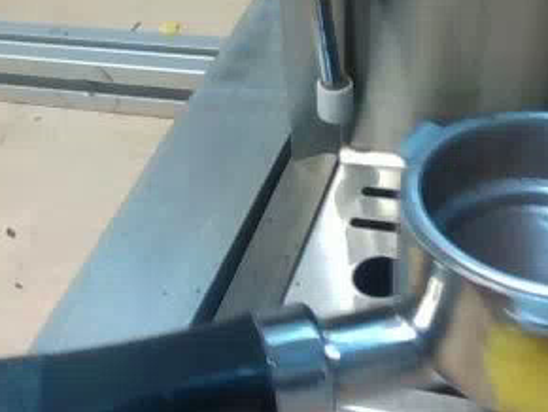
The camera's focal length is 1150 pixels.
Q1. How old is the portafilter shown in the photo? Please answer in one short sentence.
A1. The age of the portafilter cannot be determined from the photo.

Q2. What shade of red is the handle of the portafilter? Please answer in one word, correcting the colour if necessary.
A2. Black

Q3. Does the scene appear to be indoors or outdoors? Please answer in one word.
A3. Indoors

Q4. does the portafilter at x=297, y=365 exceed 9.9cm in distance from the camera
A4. Yes.

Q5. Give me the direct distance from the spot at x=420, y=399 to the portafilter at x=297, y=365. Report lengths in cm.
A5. 13.1cm.

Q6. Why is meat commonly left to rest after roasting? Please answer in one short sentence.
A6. Resting helps the meat retain its juices when it is carved.

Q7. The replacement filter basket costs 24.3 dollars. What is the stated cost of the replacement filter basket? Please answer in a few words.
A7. 24.3 dollars

